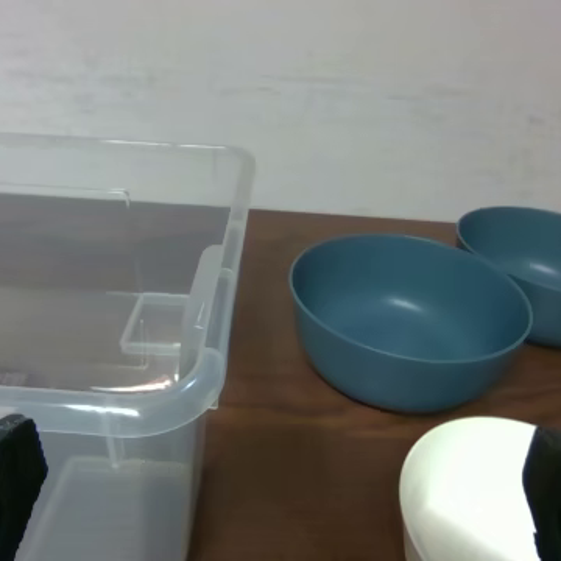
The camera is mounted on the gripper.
Prompt: distance left right from fingers to the blue bowl seen at <413, 314>, in cm?
Response: right by 11.4 centimeters

Prompt: For alignment with the container seen at <11, 267>, what lateral step should the arm take, in cm?
Response: left by 22.2 centimeters

Prompt: Compute the distance along the gripper's forward axis from the finger tips to the container seen at <11, 267>. (in cm)
Response: 31.1 centimeters

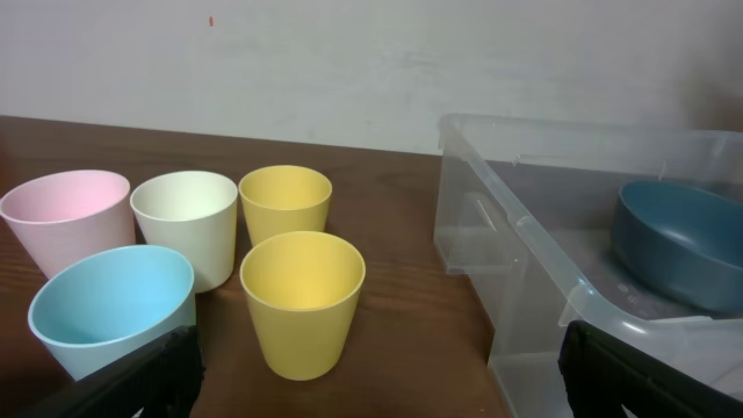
Prompt: distance left right from fingers to the yellow cup seen at <303, 268>, in cm?
Response: left by 5.1 centimeters

Prompt: For alignment with the container seen at <535, 173>, what lateral step should the arm take, in cm?
Response: right by 17.5 centimeters

Prompt: Compute the distance along the gripper's forward axis from the finger tips to the container seen at <535, 173>. (in cm)
Response: 31.4 centimeters

